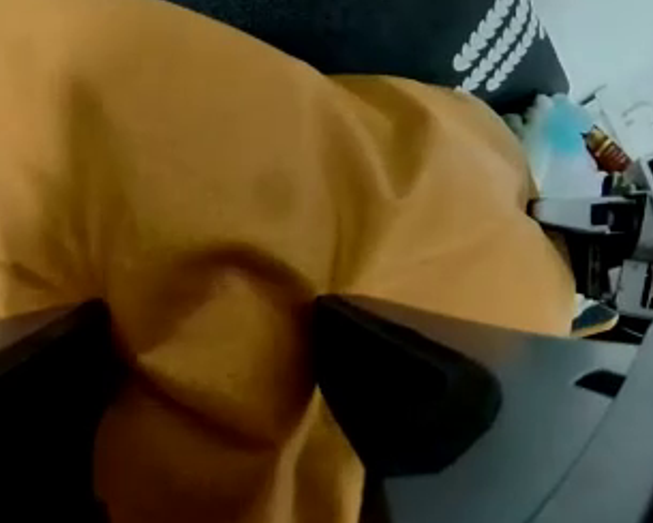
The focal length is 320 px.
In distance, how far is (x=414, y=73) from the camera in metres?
0.351

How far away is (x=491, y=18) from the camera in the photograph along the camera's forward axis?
1.104 feet

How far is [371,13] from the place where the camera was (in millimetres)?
245

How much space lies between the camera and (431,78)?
0.377m

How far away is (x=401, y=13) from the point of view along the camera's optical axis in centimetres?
26.3

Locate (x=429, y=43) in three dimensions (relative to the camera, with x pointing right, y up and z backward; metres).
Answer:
(0.131, 0.226, -0.320)

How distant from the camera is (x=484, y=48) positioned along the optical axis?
0.381m

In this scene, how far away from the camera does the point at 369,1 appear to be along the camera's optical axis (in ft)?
0.761

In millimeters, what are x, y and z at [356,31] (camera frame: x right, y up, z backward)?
(41, 201, -254)

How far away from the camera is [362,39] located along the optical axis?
0.267 meters

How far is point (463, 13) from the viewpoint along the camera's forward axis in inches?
12.07
